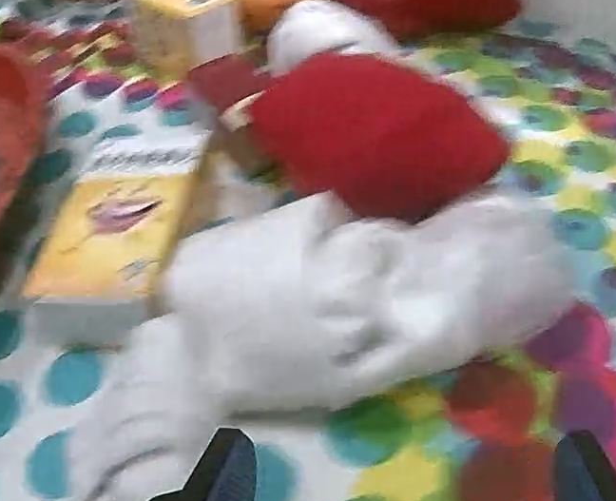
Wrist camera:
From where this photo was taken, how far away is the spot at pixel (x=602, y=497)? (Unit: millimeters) Depth: 80mm.
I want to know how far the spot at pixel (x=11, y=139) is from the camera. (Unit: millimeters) The depth is 302mm.
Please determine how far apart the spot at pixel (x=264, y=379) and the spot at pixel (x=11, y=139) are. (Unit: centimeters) Just about 23.8cm.
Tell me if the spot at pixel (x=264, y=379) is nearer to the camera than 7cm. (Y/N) N
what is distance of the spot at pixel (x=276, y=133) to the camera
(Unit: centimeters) Its depth is about 20.6cm.
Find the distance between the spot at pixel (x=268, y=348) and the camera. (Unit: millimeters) It's roughly 152mm from the lens.
